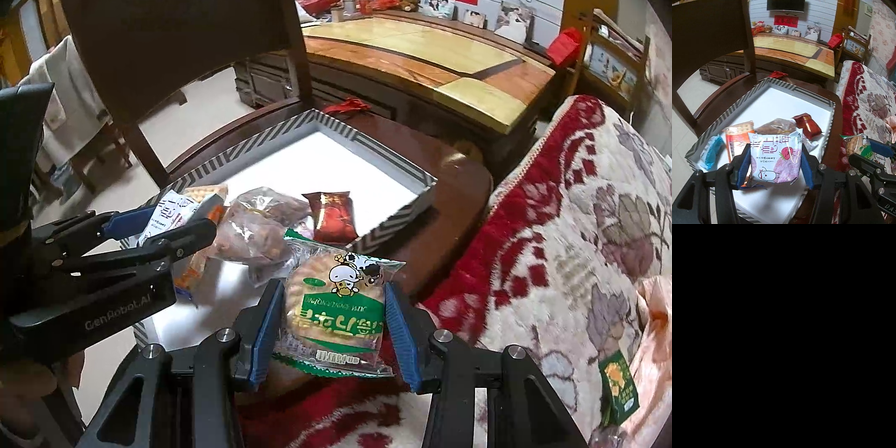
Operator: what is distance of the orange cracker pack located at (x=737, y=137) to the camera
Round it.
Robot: 17 cm
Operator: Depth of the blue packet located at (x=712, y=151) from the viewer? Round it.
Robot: 16 cm
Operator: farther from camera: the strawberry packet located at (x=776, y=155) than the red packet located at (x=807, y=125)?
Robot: No
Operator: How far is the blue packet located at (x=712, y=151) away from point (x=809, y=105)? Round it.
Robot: 28 cm
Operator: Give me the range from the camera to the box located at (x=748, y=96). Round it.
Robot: 27 cm
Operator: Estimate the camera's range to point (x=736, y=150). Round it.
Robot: 15 cm
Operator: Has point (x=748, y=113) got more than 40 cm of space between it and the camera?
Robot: No
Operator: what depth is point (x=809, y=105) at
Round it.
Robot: 31 cm
